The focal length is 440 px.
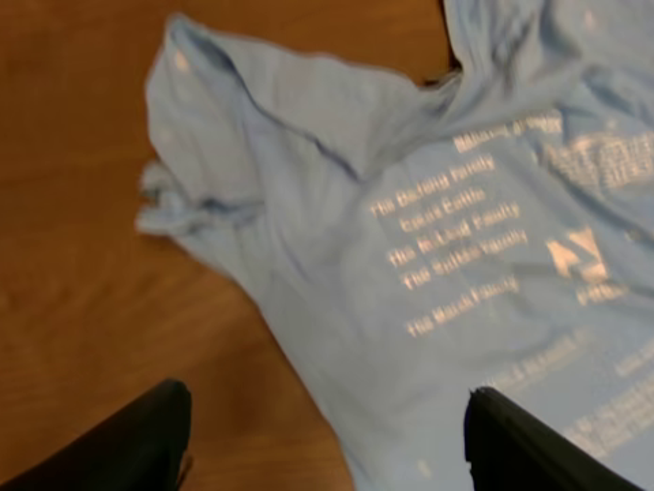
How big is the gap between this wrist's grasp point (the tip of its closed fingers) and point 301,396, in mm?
217

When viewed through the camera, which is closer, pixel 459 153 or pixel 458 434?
pixel 458 434

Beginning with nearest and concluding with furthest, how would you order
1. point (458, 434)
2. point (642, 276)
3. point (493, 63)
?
point (458, 434)
point (642, 276)
point (493, 63)

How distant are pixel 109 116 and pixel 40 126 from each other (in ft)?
0.169

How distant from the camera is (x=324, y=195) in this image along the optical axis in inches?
13.00

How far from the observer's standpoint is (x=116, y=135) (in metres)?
0.334

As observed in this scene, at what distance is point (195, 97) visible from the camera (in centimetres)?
34.2

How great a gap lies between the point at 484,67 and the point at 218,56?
0.701ft

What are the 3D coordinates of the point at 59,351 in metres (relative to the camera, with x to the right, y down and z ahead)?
(-0.182, 0.072, 0.300)

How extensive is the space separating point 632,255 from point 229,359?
12.06 inches

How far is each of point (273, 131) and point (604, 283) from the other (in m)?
0.272

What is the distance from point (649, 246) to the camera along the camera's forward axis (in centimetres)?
33.1

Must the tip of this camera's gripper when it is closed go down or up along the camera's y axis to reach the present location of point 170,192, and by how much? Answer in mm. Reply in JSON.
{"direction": "up", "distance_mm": 73}

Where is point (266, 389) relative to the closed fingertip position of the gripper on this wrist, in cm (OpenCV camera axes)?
(-4.1, 6.3, 20.5)

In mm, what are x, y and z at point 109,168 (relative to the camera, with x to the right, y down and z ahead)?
(-161, -57, 328)

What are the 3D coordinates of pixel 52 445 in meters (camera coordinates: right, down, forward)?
(-0.180, 0.131, 0.288)

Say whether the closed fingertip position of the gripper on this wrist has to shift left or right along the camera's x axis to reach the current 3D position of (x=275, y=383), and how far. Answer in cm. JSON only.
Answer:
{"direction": "left", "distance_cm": 3.5}

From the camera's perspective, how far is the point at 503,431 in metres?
0.076

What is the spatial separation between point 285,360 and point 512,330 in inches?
6.40

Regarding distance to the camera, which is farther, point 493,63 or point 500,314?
point 493,63

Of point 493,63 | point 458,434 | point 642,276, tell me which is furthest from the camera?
point 493,63

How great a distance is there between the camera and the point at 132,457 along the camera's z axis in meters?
0.070

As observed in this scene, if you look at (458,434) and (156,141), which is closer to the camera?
(458,434)

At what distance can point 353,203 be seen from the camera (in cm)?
33.0

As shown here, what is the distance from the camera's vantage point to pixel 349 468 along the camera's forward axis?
291mm

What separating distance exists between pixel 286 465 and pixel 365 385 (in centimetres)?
7.4

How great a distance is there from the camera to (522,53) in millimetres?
361
